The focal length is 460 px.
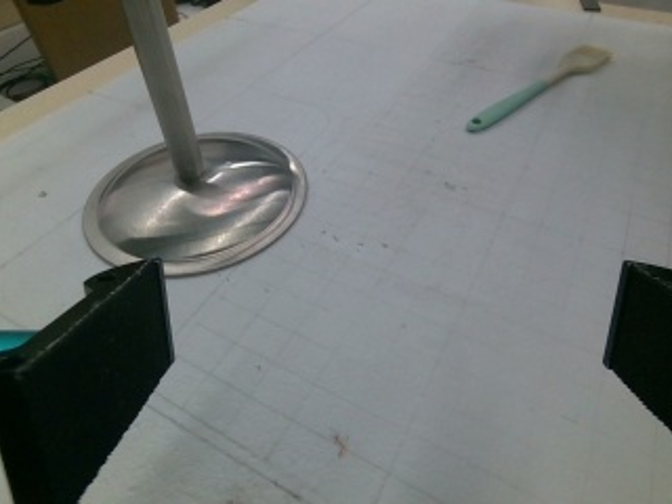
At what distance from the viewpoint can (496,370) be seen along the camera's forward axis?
21.7 centimetres

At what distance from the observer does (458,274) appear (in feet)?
0.849

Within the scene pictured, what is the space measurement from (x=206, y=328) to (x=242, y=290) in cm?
2.9

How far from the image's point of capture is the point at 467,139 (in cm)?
35.1

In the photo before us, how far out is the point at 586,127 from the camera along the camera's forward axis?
358mm

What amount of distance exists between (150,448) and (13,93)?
78.90 inches

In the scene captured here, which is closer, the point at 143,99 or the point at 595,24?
the point at 143,99

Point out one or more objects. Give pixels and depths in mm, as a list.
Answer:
- brush [536, 89]: 392 mm

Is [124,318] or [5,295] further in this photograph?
[5,295]

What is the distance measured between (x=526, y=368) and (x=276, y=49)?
401 mm

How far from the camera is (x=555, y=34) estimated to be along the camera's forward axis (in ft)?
1.576

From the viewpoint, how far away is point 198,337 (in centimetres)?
23.5

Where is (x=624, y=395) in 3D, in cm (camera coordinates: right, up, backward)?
(13.3, -6.6, -20.6)

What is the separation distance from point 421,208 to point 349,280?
0.076 metres

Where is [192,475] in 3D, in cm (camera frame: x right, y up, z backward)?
(-5.9, -9.3, -18.8)

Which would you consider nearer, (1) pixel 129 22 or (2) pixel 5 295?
(1) pixel 129 22

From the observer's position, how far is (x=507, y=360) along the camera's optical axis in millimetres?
220

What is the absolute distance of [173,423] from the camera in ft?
0.670
